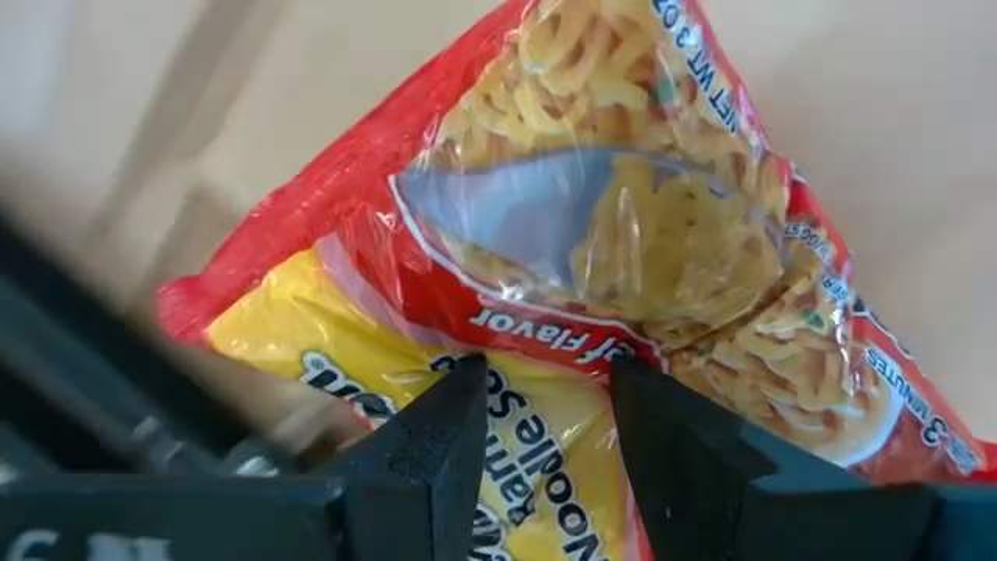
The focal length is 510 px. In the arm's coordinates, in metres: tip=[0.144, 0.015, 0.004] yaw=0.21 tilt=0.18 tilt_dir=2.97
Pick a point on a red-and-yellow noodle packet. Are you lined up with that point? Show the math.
Red-and-yellow noodle packet: pixel (558, 217)
Going straight down, the gripper lands at: (549, 373)
Gap right in the image ≈ 0.003 m
Gap up in the image ≈ 0.036 m
Image right, in the arm's axes = (cos(yaw), sin(yaw)) = (cos(0.21), sin(0.21)) = (0.978, 0.208)
Image up, in the arm's axes = (-sin(yaw), cos(yaw)) = (-0.208, 0.978)
Move = gap right × image right + gap up × image up = 0.003 × (0.978, 0.208) + 0.036 × (-0.208, 0.978) = (-0.005, 0.036) m
New position = tip + move = (0.144, 0.015) + (-0.005, 0.036) = (0.139, 0.051) m
Length of the move = √((-0.005)² + 0.036²) = 0.036 m
Lined up (within 0.02 m)? 0.036 ≥ 0.02, so no
